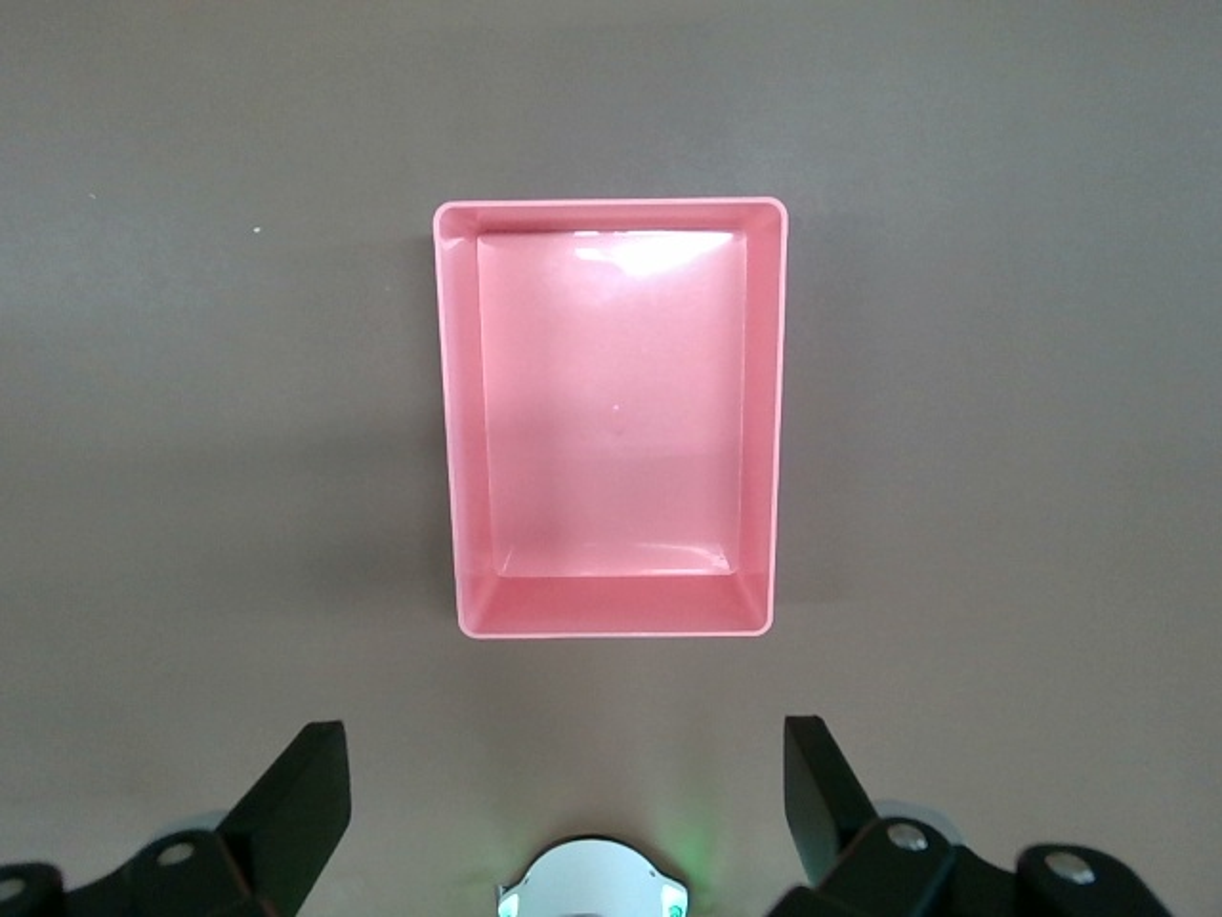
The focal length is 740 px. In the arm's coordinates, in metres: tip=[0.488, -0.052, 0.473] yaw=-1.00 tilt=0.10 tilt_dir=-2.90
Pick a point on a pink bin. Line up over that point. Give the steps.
Pink bin: pixel (461, 440)
Where the gripper would land: (616, 412)
Gap right in the picture ≈ -0.116 m
Gap up in the picture ≈ -0.011 m
Picture right, in the arm's axes = (cos(yaw), sin(yaw)) = (cos(-1.00), sin(-1.00)) = (0.540, -0.841)
Picture up, in the arm's axes = (-sin(yaw), cos(yaw)) = (0.841, 0.540)
Move = gap right × picture right + gap up × picture up = -0.116 × (0.540, -0.841) + (-0.011) × (0.841, 0.540) = (-0.072, 0.092) m
Goal = tip + move = (0.488, -0.052) + (-0.072, 0.092) = (0.416, 0.040) m
Distance to move = √((-0.072)² + 0.092²) = 0.117 m
Already lined up (within 0.02 m)? 0.117 ≥ 0.02, so no
